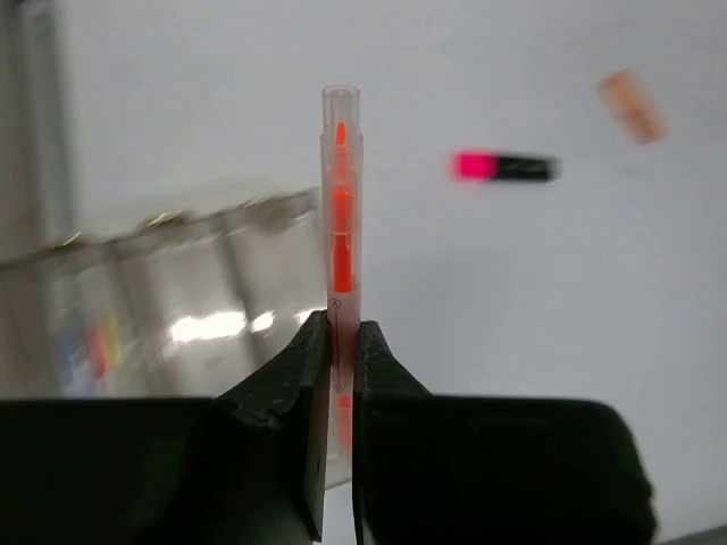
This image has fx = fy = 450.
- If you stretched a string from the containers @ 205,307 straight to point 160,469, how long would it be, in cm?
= 38.0
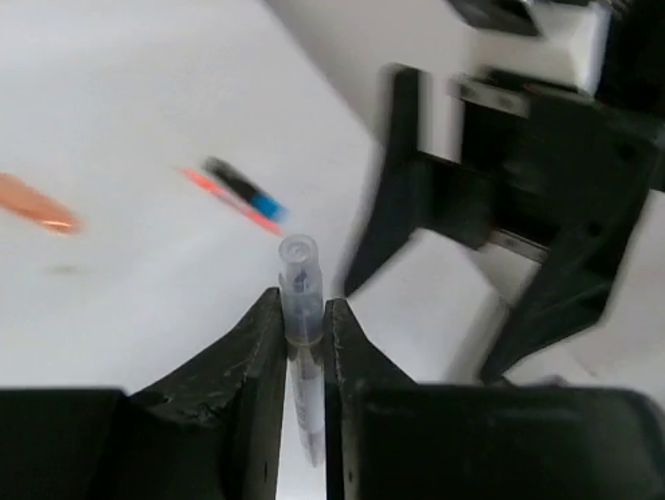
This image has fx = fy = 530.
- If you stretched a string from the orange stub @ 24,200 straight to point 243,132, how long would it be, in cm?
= 30.3
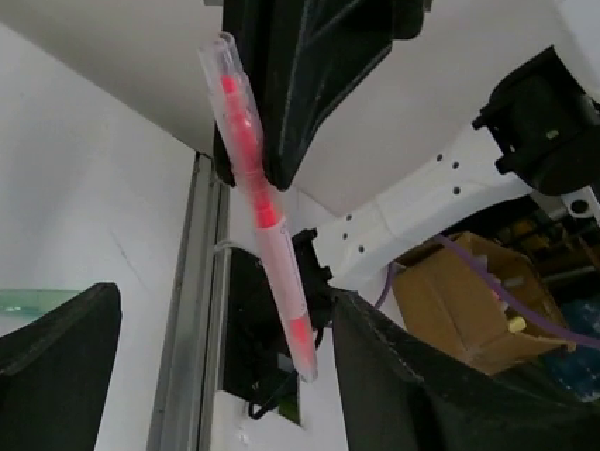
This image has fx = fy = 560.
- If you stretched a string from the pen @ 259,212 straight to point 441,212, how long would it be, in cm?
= 36.9
